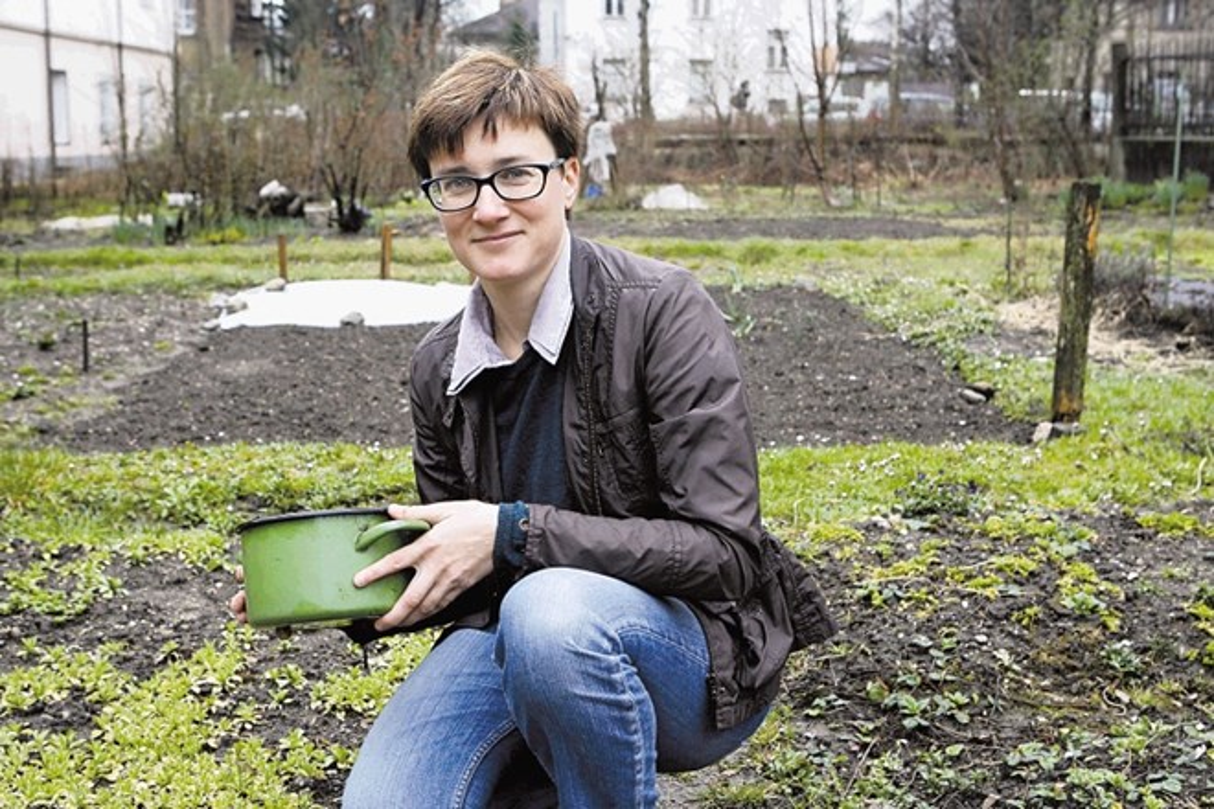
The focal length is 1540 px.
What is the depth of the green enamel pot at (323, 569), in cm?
238.1
